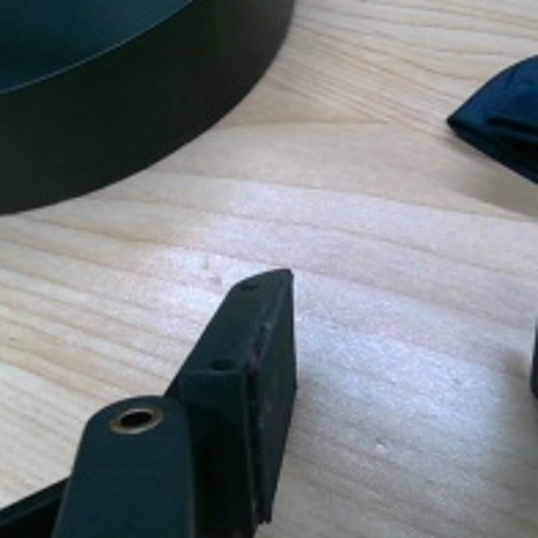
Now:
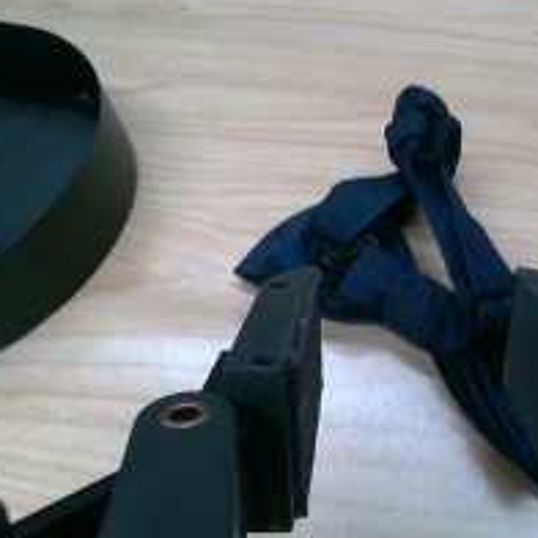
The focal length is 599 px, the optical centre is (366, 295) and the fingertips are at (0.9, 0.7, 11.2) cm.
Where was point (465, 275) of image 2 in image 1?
out of view
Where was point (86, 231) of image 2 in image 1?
[232, 43]
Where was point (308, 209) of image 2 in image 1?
out of view
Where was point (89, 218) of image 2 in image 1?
[236, 26]
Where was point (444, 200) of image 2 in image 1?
out of view
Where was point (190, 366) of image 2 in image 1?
[385, 236]
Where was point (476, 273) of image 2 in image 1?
out of view
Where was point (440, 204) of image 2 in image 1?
out of view
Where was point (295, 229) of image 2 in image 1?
out of view
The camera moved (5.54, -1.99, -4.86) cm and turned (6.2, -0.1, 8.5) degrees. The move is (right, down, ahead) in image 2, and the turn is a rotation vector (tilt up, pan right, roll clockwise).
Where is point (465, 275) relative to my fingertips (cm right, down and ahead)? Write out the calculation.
In image 1: out of view, so can't triangulate
Estimated depth ≈ 14.7 cm
Right of the camera = (x - centre x) · depth / focal length = (465 - 366) · 14.7 / 599 = 2.4 cm
Down from the camera = (y - centre y) · depth / focal length = (275 - 295) · 14.7 / 599 = -0.5 cm
From the fingertips = (right, down, depth) - fingertips = (2.4, -0.5, 14.7) - (0.9, 0.7, 11.2) = (1.5, -1.2, 3.5) cm
If I closed now, would that point be between the fingertips? no
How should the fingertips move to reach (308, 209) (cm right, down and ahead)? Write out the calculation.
In image 1: out of view, so can't triangulate
Estimated depth ≈ 19.8 cm
Right of the camera = (x - centre x) · depth / focal length = (308 - 366) · 19.8 / 599 = -1.9 cm
Down from the camera = (y - centre y) · depth / focal length = (209 - 295) · 19.8 / 599 = -2.8 cm
From the fingertips = (right, down, depth) - fingertips = (-1.9, -2.8, 19.8) - (0.9, 0.7, 11.2) = (-2.8, -3.5, 8.6) cm
If I closed now, would that point be between the fingertips? no
